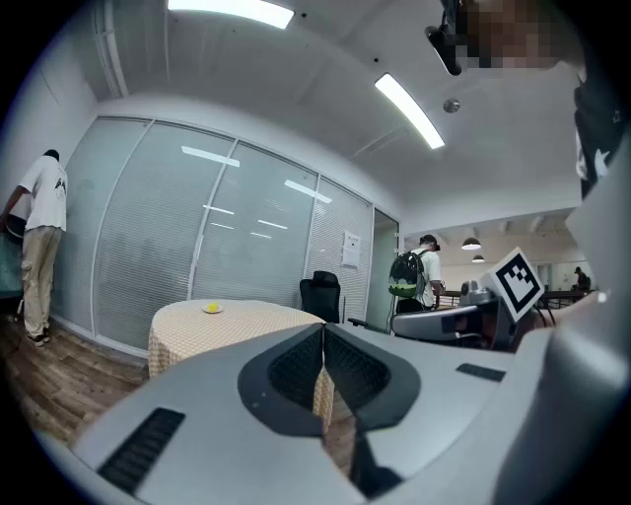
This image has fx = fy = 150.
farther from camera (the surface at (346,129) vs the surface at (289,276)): The surface at (346,129).
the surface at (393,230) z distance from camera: 2.76 m.
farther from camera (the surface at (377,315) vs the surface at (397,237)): The surface at (397,237).
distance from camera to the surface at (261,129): 1.43 m.
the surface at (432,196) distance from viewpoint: 2.39 m.
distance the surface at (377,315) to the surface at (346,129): 3.26 m.
